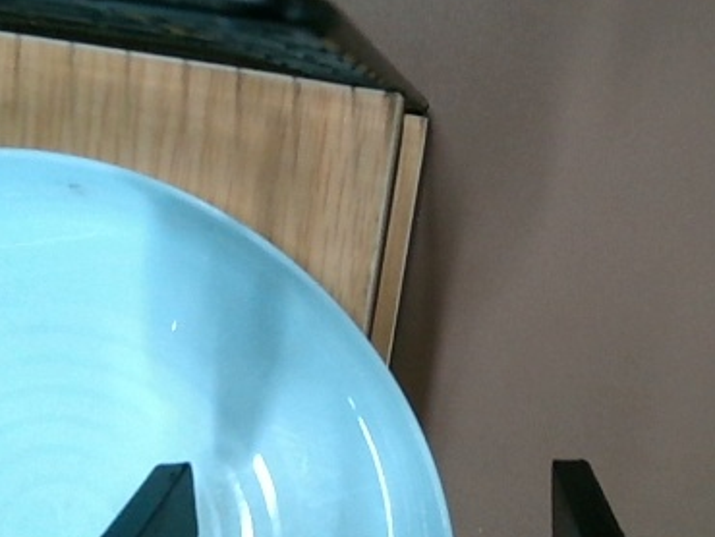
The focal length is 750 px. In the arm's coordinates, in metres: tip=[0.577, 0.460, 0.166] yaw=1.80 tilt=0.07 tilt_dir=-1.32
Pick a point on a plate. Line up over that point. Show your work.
Plate: at (33, 327)
Spot straight below the gripper: (373, 484)
Gap right in the image ≈ -0.071 m
Gap up in the image ≈ 0.037 m
Image right, in the arm's axes = (cos(yaw), sin(yaw)) = (cos(1.80), sin(1.80)) = (-0.227, 0.974)
Image up, in the arm's axes = (-sin(yaw), cos(yaw)) = (-0.974, -0.227)
Move = gap right · image right + gap up · image up = -0.071 · (-0.227, 0.974) + 0.037 · (-0.974, -0.227) = (-0.020, -0.078) m
New position = tip + move = (0.577, 0.460) + (-0.020, -0.078) = (0.557, 0.382) m
Distance to move = √((-0.020)² + (-0.078)²) = 0.081 m
Lined up already (within 0.02 m)? 0.081 ≥ 0.02, so no
